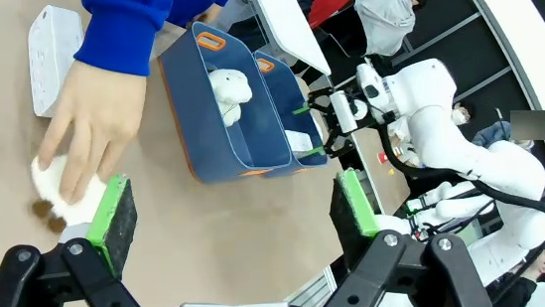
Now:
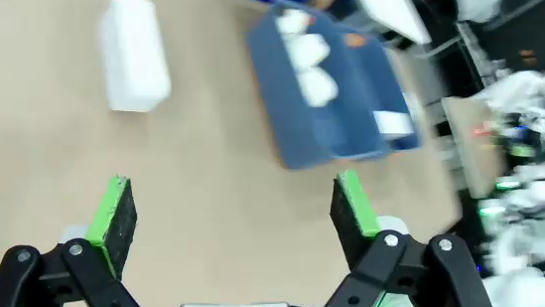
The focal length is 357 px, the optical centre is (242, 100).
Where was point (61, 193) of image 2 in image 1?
out of view
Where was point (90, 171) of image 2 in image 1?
[18, 176]
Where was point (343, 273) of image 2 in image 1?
[264, 283]
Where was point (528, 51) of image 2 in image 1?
hidden
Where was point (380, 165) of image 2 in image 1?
[292, 183]
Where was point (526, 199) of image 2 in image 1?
[434, 217]
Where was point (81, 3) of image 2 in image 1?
[13, 12]
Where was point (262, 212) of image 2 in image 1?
[182, 223]
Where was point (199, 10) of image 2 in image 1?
hidden
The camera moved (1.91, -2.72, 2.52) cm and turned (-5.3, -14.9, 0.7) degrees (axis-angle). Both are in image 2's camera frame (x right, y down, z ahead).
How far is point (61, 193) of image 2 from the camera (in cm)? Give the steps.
Same point in image 1: out of view, so can't triangulate
Estimated depth ≈ 33.9 cm
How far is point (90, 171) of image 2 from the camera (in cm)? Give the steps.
Same point in image 1: (18, 176)
Lens distortion: too large to triangulate
Estimated depth ≈ 37.1 cm
